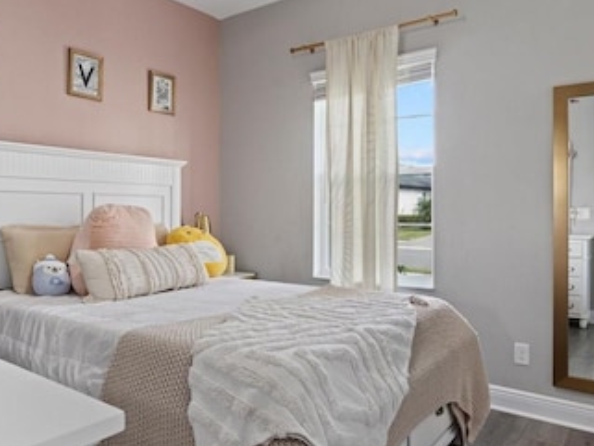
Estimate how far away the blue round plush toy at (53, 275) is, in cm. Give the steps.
Opposite edges: (51, 254), (51, 296)
True size ≈ 21.3 cm
Size in pixels = 296 − 254 = 42 px
Focal length ≈ 530 px
Distance from the camera = focal length × true size ÷ size in pixels = 530 × 21.3 ÷ 42 = 268.8 cm
